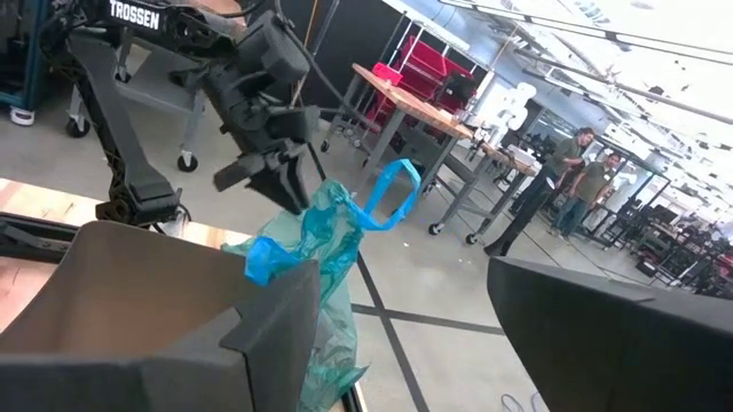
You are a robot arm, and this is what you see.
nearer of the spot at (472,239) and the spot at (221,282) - the spot at (221,282)
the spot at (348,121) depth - 4.88 meters
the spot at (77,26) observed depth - 0.50 meters
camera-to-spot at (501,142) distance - 3.52 meters
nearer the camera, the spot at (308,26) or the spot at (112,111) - the spot at (112,111)
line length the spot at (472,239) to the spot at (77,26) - 3.88 meters
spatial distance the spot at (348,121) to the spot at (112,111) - 4.45 meters
